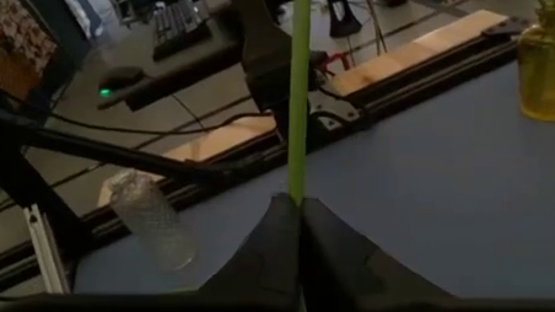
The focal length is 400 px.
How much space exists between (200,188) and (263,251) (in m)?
0.51

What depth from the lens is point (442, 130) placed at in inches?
19.92

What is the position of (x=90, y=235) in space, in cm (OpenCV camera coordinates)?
(-27.3, 11.5, 57.1)

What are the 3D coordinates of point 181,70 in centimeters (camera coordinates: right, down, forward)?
(-21.6, -19.1, 87.8)

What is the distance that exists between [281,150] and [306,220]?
48.0 cm

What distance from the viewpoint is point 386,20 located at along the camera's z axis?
9.346ft

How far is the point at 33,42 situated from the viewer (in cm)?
419.3

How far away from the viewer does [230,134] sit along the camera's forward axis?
26.41 inches

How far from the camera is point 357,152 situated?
1.735 feet

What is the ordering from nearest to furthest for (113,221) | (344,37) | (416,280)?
(416,280) < (113,221) < (344,37)

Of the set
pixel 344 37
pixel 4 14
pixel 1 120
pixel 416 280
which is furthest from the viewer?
pixel 4 14

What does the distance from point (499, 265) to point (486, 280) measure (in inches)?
0.71

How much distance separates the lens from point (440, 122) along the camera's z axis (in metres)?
0.52

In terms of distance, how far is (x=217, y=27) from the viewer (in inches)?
37.77

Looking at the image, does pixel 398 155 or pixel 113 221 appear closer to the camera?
pixel 398 155

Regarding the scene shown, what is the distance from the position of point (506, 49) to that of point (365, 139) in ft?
0.80

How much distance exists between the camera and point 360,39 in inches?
107.92

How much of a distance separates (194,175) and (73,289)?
0.22m

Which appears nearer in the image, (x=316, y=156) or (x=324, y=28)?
(x=316, y=156)

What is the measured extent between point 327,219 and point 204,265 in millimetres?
411

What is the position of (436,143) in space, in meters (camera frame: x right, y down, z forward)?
(0.193, -0.016, 0.493)

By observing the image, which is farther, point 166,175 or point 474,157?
point 166,175

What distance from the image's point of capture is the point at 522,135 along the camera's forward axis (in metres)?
0.46
